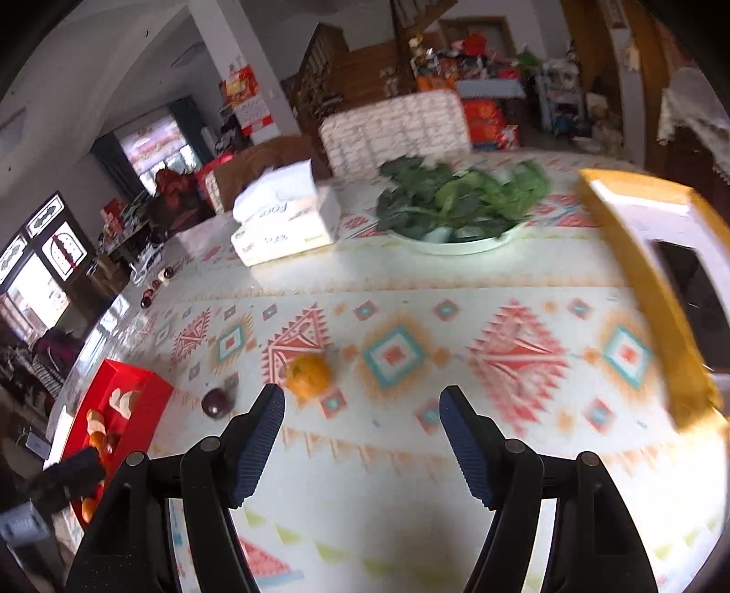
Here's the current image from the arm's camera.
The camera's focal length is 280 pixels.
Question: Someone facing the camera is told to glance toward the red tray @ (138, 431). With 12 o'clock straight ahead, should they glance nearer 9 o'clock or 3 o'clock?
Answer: 3 o'clock

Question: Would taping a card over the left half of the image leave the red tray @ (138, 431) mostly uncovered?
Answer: no

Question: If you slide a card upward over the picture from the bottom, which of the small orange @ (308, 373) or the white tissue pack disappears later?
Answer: the white tissue pack

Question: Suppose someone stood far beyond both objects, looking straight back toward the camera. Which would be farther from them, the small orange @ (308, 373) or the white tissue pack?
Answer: the small orange

